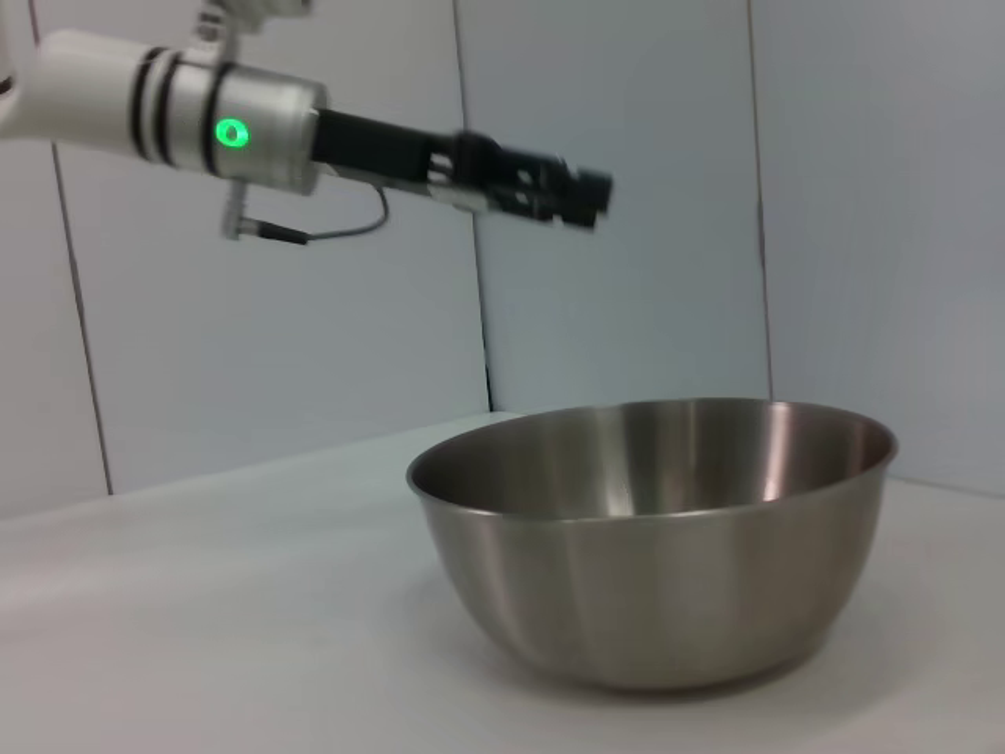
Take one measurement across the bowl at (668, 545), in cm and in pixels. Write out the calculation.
Physical size ≈ 18.0 cm
Opposite edges: (441, 557), (874, 534)
Size in the image = √((874 - 441)² + (557 - 534)²) = 434 px
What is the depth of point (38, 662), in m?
0.495
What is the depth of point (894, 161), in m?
0.624
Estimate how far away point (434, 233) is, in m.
1.012
